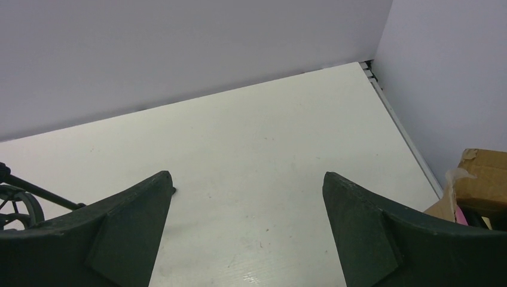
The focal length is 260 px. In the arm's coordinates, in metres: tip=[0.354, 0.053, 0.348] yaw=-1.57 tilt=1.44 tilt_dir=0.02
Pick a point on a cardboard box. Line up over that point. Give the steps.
Cardboard box: at (476, 188)
Going straight down, the gripper lands at: (278, 261)
Error right in the picture ≈ 0.257 m
Error up in the picture ≈ 0.057 m
Picture right, in the arm's axes = (cos(yaw), sin(yaw)) = (cos(-1.57), sin(-1.57)) = (0.001, -1.000)
Picture up, in the arm's axes = (-sin(yaw), cos(yaw)) = (1.000, 0.001)
Move = error right × picture right + error up × picture up = 0.257 × (0.001, -1.000) + 0.057 × (1.000, 0.001) = (0.057, -0.257) m
Goal = tip + move = (0.354, 0.053) + (0.057, -0.257) = (0.411, -0.204) m
Distance to move = √(0.057² + (-0.257)²) = 0.263 m
Already lined up (within 0.02 m)? 0.263 ≥ 0.02, so no
